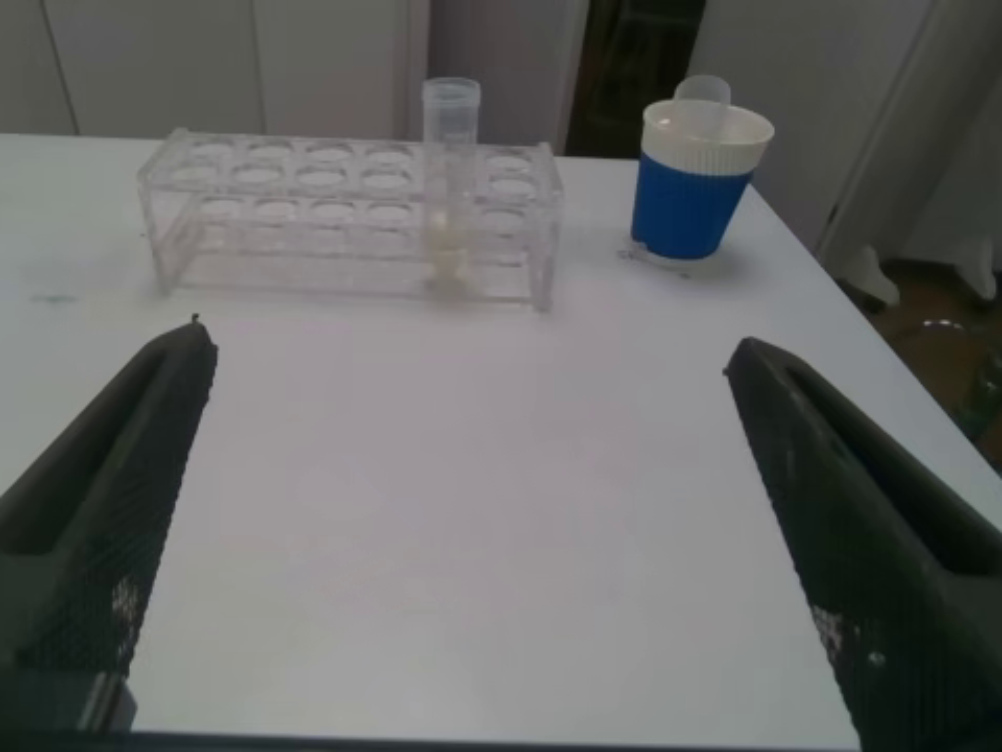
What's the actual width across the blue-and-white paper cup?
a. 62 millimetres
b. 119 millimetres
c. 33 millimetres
a
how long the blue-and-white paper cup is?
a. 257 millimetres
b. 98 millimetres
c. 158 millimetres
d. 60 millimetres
b
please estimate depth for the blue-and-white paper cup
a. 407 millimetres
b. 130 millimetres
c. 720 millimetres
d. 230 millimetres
a
